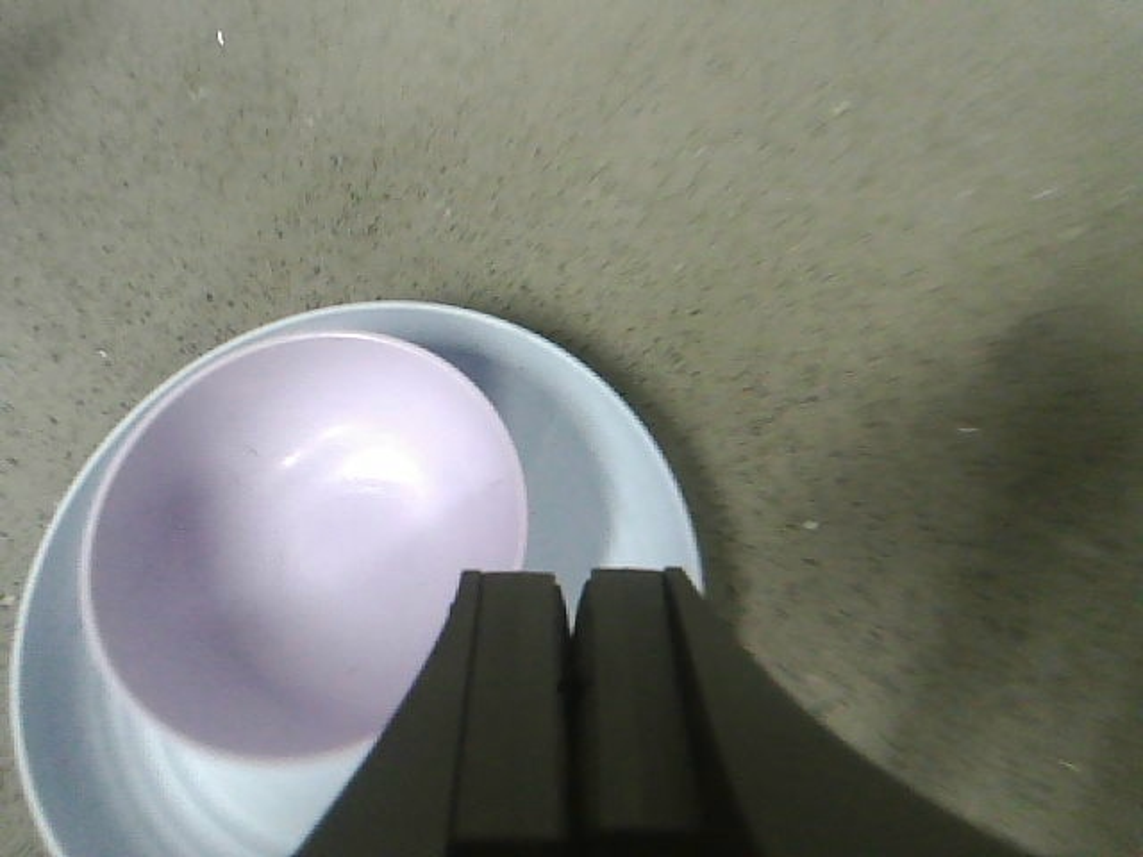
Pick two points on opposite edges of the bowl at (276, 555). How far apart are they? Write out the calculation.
Physical size ≈ 13.3 cm
Opposite edges: (146, 710), (442, 359)
Size in pixels = √((442 − 146)² + (710 − 359)²) = 459 px
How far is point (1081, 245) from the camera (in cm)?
37.8
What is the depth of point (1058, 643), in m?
0.31
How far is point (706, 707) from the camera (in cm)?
8.1
